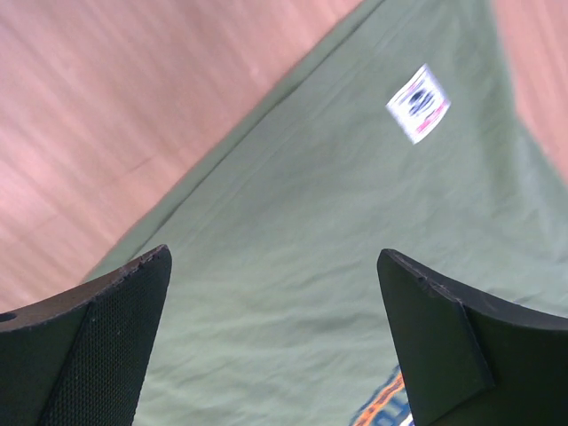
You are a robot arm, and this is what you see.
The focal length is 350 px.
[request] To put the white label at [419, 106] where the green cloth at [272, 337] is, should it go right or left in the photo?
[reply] Left.
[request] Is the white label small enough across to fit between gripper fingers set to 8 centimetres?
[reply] Yes.
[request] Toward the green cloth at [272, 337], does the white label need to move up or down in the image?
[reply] Down.
